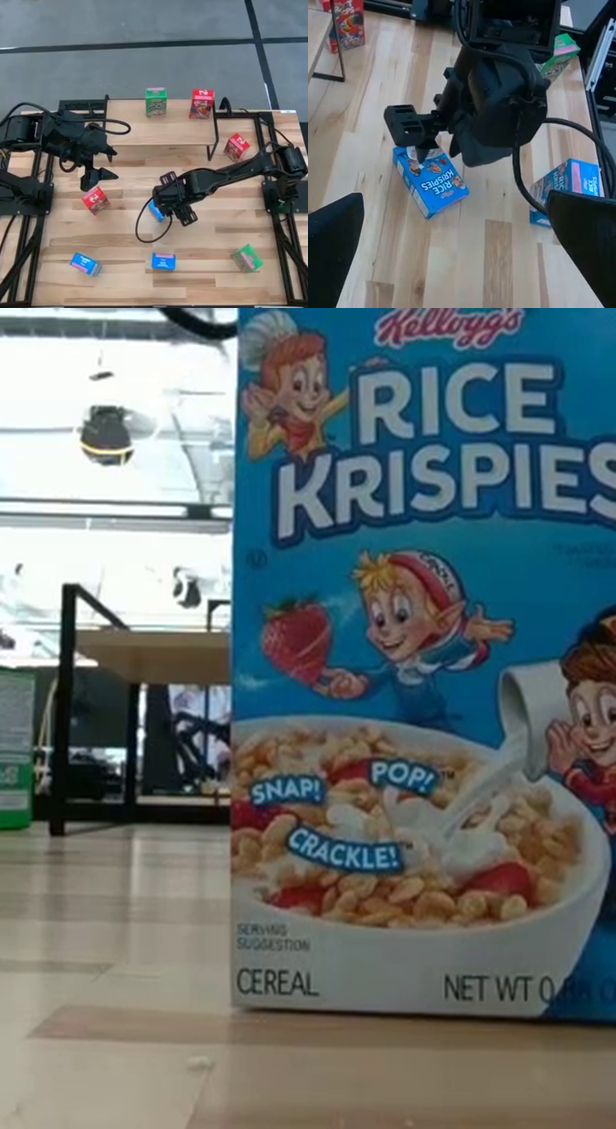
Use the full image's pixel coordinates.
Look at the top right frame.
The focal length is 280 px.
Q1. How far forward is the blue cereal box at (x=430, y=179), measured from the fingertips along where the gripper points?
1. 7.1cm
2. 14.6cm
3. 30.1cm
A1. 3. 30.1cm

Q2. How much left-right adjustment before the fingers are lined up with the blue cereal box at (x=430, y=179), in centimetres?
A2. 1.0cm to the left

